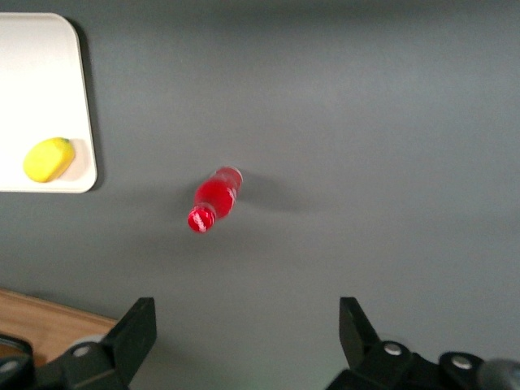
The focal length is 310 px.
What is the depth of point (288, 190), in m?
0.509
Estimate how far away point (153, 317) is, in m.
0.140
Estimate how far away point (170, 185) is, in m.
0.514
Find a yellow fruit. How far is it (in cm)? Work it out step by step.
Location: (49, 158)
Edge pixels: (30, 178), (68, 140)
Size in the image = sqrt((68 - 30)**2 + (178 - 140)**2) = 54 px
Actual size ~ 7.9 cm
Distance from the camera = focal length * actual size / size in the image = 310 * 7.9 / 54 = 45.4 cm
